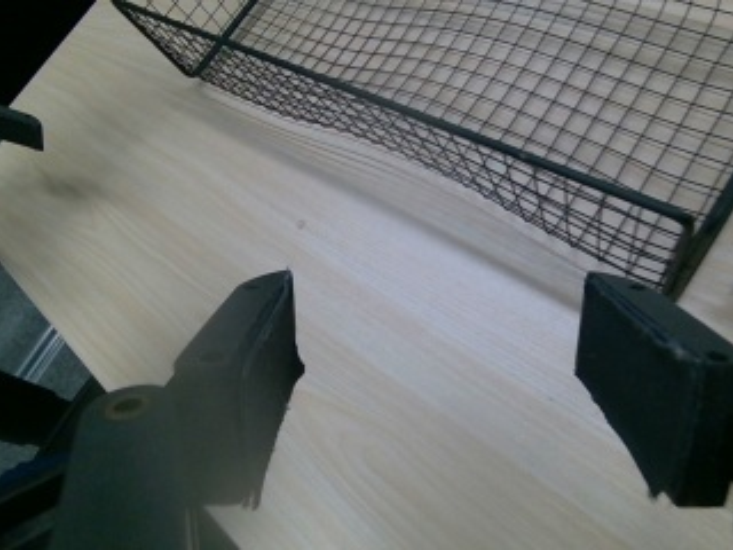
I'd like the distance from the camera to the surface at (351, 26). Reply in plain English.
=> The surface at (351, 26) has a depth from the camera of 0.346 metres.
Say which is nearer to the lens: the surface at (81, 191) or the surface at (198, 321). Reply in plain English.
=> The surface at (81, 191) and the surface at (198, 321) differ in depth, and the closer of them is the surface at (198, 321).
depth of the surface at (237, 521)
Reply in plain English.
=> The surface at (237, 521) sits 0.246 metres from the camera.
Check whether the distance from the camera to the surface at (221, 33) exceeds 0.61 metres. Write 1 for yes and 0 for no.
=> 0
Tell me if the surface at (234, 365) is farther away than the surface at (342, 239). Write 1 for yes and 0 for no.
=> 0
